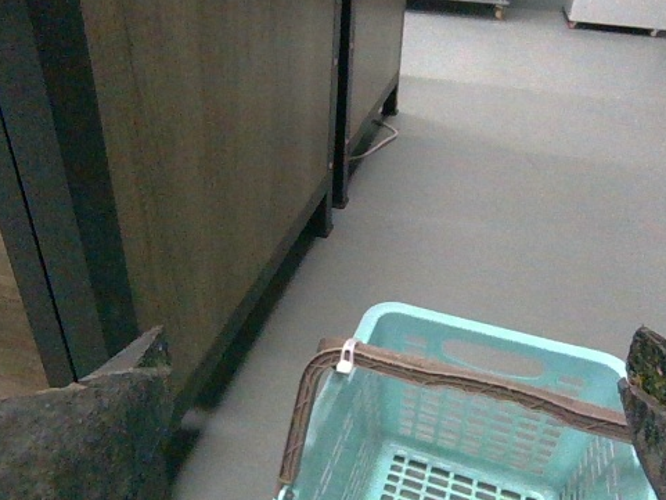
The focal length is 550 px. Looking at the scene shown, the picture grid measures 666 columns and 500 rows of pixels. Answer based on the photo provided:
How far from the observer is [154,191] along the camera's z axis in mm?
461

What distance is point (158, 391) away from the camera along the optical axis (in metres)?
0.095

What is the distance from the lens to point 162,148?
1.512ft

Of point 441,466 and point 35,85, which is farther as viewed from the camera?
point 441,466

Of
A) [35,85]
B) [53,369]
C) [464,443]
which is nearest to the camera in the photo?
[35,85]

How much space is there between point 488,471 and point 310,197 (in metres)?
0.514

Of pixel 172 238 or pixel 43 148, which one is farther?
pixel 172 238

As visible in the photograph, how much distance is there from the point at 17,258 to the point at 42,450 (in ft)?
1.261

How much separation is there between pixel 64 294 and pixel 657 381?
0.402 meters

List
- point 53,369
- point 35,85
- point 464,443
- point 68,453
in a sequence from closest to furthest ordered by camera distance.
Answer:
point 68,453 → point 35,85 → point 53,369 → point 464,443

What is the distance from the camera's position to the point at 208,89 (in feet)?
1.703

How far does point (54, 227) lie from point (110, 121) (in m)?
0.082

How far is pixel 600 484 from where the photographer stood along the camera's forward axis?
20.34 inches

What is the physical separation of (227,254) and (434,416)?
0.301 m

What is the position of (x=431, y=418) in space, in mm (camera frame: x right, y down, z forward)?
(113, 193, 639)

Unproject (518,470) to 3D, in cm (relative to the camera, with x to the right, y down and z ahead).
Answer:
(21.3, 25.2, 63.5)

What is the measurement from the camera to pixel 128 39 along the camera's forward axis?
0.385m

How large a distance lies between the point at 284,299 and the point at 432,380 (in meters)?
0.513

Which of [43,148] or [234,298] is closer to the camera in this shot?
[43,148]

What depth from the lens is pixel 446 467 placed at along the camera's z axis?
0.651 m

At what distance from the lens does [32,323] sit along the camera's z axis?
0.436m

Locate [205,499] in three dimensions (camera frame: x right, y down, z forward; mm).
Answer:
(-139, 272, 616)

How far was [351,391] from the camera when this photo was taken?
520 millimetres
